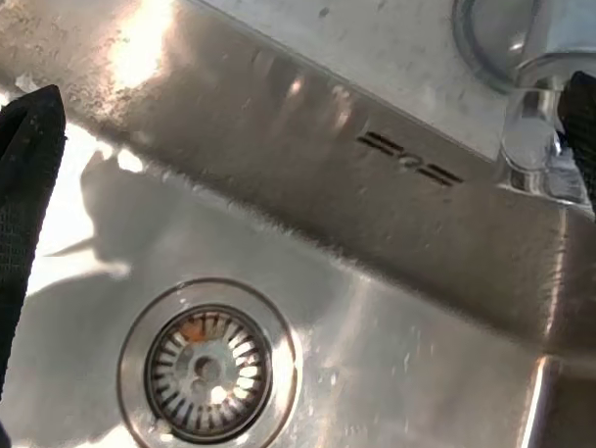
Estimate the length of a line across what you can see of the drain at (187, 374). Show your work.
Real size ≈ 12.2 cm
Opposite edges: (118, 374), (297, 374)
Size in pixels = 297 - 118 = 179 px
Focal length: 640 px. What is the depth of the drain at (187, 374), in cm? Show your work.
Distance = focal length * real size / size in pixels = 640 * 12.2 / 179 = 43.6 cm
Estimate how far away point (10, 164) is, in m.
0.10
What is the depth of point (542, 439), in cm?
46.9
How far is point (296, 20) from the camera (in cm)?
24.6
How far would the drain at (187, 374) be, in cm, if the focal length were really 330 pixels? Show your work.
Distance = focal length * real size / size in pixels = 330 * 12.2 / 179 = 22.5 cm
